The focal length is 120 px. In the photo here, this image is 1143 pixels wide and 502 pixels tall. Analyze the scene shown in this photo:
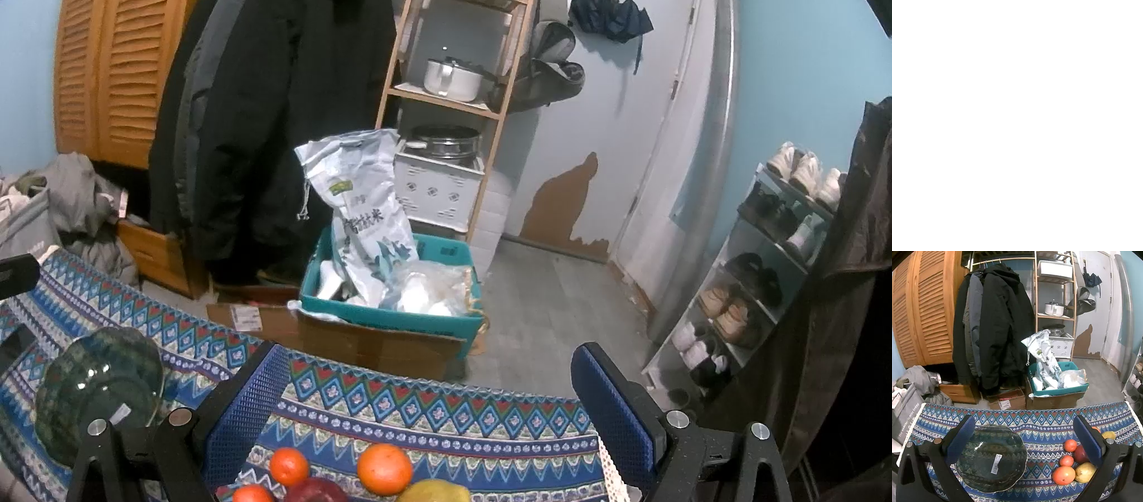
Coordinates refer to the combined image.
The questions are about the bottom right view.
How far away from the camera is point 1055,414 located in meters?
0.444

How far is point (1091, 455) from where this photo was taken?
0.060 m

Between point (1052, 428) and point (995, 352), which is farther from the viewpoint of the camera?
point (995, 352)

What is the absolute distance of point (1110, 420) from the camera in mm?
393

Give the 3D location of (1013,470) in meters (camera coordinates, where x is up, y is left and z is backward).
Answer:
(-0.288, 0.016, -0.281)

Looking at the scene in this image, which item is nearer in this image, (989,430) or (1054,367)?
(989,430)

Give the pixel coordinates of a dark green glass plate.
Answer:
(993,459)

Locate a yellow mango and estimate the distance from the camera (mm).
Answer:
(1085,472), 206 mm

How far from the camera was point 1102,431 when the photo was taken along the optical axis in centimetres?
36.6

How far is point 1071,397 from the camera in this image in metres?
0.660

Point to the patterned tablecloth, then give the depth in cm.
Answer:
[1040,423], 42.4 cm

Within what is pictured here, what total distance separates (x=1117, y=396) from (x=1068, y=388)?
0.927m

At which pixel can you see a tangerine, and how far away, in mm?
(1070, 445), 311 mm

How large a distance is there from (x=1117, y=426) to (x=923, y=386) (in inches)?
46.16

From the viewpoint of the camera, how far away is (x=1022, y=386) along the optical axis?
930 millimetres

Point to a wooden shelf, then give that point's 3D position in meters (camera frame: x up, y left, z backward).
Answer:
[1055,299], at (0.704, -0.333, -0.872)

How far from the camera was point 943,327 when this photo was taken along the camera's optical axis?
0.601 metres

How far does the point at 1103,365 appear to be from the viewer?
1533mm

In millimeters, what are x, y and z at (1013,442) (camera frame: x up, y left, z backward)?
(-214, 16, -339)

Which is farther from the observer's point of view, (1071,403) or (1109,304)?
(1109,304)

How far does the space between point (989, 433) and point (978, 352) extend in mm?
420

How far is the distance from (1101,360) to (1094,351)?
0.219 meters

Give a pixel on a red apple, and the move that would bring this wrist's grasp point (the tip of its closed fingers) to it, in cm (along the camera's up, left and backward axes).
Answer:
[1081,454], offset (-19.9, -18.8, -14.0)
